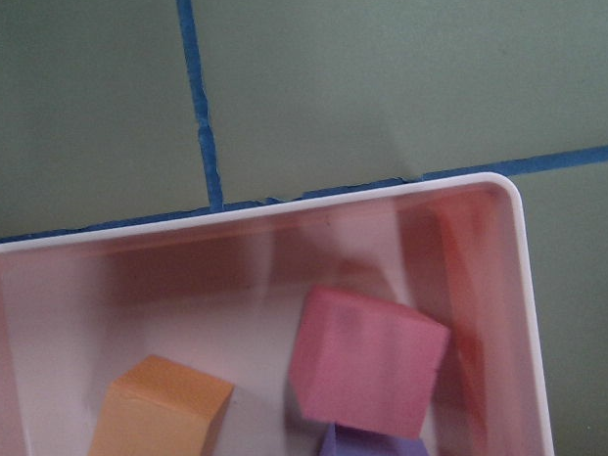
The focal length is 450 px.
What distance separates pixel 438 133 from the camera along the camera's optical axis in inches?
11.82

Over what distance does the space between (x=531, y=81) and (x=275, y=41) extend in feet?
0.562

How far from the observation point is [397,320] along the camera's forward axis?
0.784 ft

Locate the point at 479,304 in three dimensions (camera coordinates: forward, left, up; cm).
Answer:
(25.8, -9.9, -4.4)

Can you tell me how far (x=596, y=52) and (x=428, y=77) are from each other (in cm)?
11.0

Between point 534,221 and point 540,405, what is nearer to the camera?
point 540,405

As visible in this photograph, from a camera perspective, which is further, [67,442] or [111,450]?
[67,442]

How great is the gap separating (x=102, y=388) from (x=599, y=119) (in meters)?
0.377

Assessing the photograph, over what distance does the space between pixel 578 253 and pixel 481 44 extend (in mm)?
151

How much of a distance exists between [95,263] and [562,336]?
12.42 inches

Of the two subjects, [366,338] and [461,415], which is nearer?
[366,338]

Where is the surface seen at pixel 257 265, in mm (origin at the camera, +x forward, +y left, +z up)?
(304, 31, -25)

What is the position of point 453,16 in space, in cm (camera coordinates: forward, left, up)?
(30.0, -9.9, 14.1)

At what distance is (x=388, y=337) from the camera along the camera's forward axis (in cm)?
23.9

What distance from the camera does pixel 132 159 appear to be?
1.020 feet

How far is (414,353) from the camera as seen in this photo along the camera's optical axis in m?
0.238

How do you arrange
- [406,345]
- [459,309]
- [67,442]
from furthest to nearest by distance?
[67,442] > [459,309] > [406,345]

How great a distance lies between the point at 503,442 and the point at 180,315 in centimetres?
20.9

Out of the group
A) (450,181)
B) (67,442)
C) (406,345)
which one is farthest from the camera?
(67,442)

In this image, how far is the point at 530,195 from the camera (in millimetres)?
297

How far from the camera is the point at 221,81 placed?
0.308 metres

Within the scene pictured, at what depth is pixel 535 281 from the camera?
29.7cm

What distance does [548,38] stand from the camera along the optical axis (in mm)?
297
